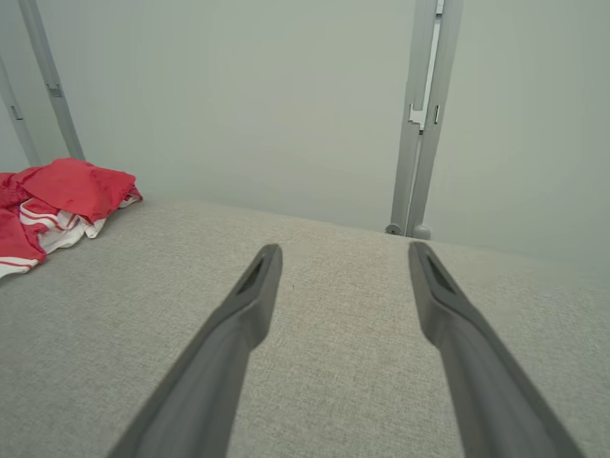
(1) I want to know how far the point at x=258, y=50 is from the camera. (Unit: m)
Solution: around 0.670 meters
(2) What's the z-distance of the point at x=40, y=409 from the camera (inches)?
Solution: around 8.7 inches
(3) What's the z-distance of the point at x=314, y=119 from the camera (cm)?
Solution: around 68.9 centimeters
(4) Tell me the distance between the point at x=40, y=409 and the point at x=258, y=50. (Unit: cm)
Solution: around 67.8 centimeters
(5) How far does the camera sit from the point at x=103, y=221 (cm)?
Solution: around 43.4 centimeters
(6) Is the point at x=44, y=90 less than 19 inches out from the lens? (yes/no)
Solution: no
